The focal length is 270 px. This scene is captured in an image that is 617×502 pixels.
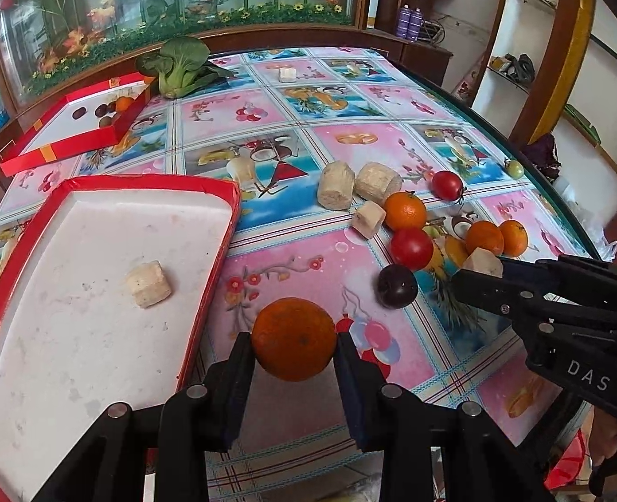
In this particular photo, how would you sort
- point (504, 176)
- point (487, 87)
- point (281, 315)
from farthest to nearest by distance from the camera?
point (487, 87)
point (504, 176)
point (281, 315)

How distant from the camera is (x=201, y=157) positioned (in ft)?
0.821

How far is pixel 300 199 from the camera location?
0.224 meters

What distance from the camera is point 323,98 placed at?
0.356 metres

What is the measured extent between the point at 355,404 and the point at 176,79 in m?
0.446

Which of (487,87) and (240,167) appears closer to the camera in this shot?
(240,167)

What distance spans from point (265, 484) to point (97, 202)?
0.270 meters

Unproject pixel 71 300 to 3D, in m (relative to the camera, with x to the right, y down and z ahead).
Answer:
(-0.178, 0.034, 0.146)

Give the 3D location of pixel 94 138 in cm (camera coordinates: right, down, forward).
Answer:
(-27.2, -15.2, 25.0)

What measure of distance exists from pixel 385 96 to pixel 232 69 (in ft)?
0.957

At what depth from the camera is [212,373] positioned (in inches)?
3.39

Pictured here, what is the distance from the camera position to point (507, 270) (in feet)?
0.433

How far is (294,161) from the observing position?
0.835ft

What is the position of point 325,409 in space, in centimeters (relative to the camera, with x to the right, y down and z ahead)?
(1.0, 8.6, 13.2)

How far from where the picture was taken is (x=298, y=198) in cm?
22.5

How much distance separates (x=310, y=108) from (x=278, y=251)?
23.6 cm

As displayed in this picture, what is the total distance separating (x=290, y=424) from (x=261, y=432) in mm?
16

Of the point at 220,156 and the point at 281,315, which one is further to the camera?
the point at 220,156

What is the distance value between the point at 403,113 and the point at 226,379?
1.356ft

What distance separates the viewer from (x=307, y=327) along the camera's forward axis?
0.102 m

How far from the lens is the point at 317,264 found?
188 millimetres

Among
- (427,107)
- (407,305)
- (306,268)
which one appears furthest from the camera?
(427,107)

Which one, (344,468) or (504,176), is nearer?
(344,468)
